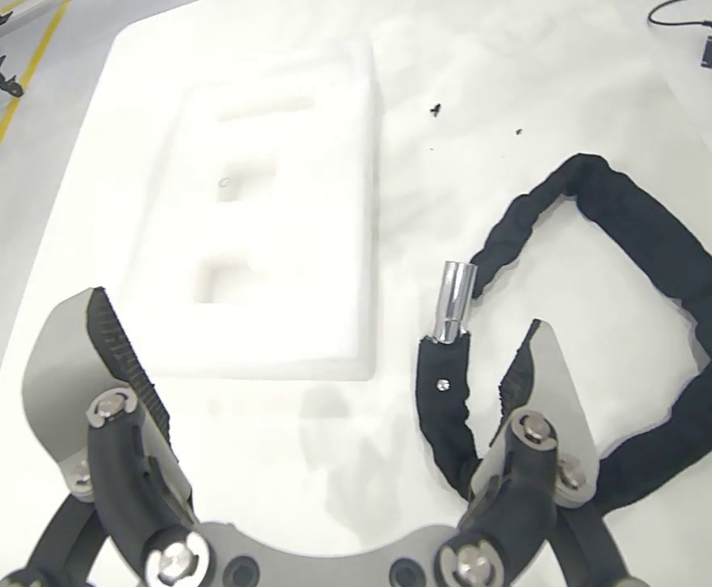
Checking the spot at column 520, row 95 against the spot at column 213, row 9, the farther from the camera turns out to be the spot at column 213, row 9.
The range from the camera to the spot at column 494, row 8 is 40.3 cm.
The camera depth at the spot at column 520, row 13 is 39.3 cm.
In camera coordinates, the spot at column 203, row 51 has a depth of 46.4 cm.
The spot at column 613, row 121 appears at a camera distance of 31.5 cm.
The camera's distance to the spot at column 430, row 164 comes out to 32.8 cm.
